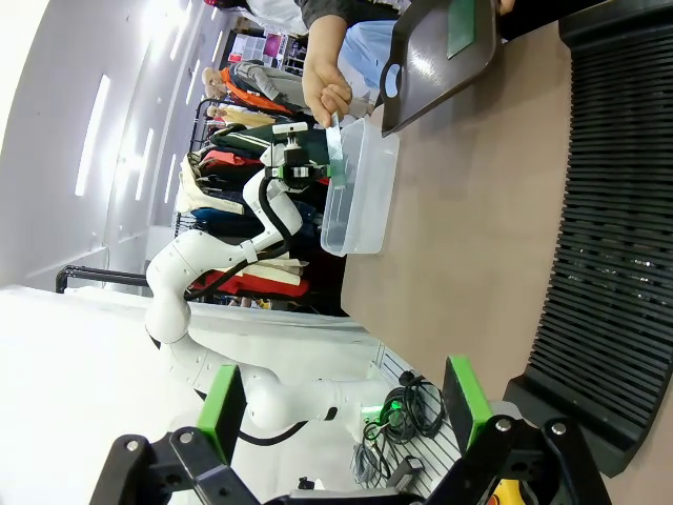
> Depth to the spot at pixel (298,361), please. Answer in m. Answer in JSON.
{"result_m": 1.535}
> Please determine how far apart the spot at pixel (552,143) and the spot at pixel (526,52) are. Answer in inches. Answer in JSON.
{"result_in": 6.7}
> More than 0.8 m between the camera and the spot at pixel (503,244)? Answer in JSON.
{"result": false}
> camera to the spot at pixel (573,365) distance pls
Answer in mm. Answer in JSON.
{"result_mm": 345}
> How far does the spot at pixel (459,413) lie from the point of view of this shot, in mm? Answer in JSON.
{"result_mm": 112}
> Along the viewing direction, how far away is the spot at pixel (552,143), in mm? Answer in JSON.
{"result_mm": 431}
